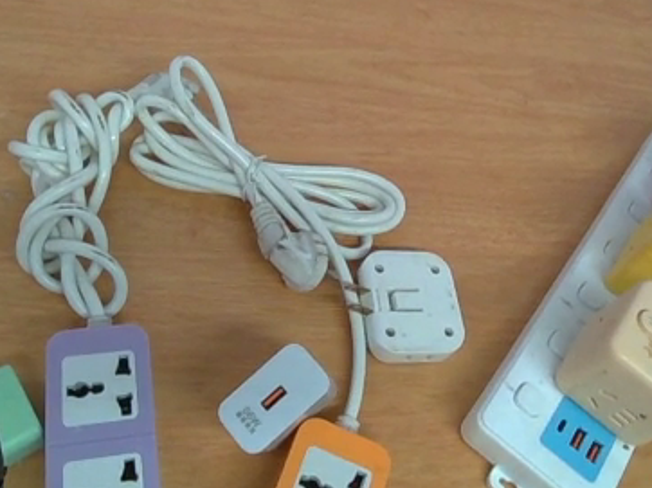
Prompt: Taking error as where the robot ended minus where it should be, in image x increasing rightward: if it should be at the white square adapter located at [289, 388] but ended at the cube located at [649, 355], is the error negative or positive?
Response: positive

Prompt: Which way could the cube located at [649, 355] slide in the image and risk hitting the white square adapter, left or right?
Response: left

